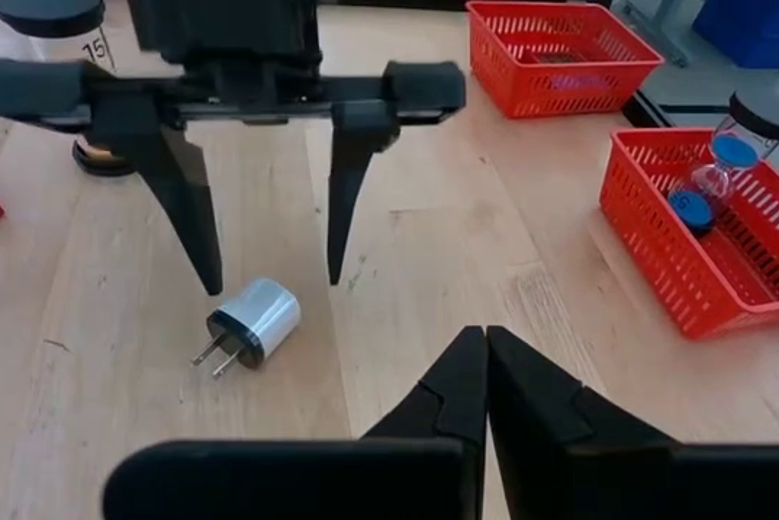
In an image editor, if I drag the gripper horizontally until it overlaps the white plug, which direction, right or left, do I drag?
Left
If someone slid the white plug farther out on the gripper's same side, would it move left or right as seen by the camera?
Left
